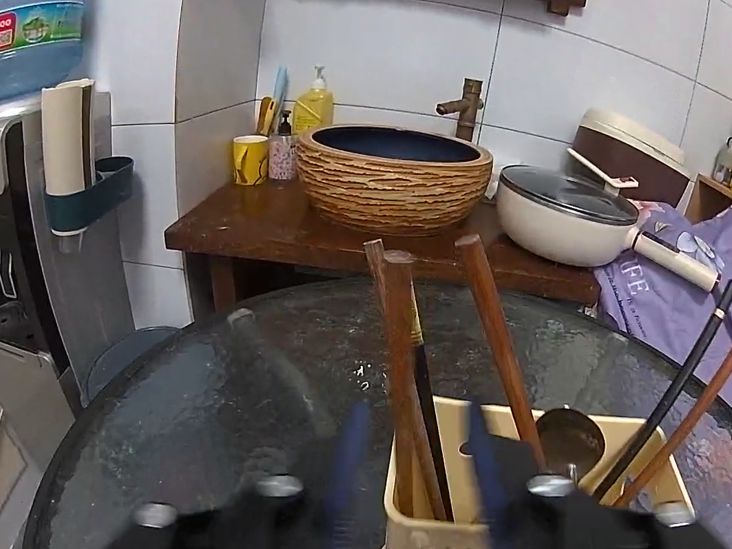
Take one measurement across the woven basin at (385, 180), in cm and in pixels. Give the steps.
Physical size ≈ 33.6 cm
Edges: (297, 166), (481, 195)
Size in pixels = √((481 − 297)² + (195 − 166)²) = 186 px
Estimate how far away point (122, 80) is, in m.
0.566
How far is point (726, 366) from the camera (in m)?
0.168
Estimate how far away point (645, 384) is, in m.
0.485
